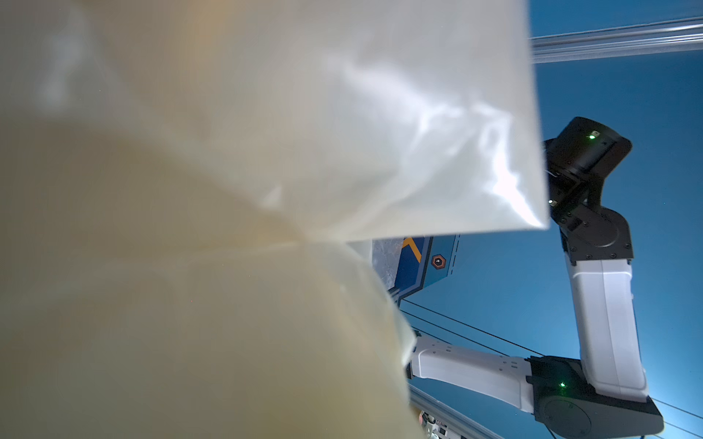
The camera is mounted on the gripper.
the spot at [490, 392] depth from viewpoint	396 mm
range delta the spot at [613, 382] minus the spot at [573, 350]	-327 mm
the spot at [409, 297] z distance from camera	851 mm
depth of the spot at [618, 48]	574 mm
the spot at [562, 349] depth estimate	641 mm
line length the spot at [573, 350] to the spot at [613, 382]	436 mm
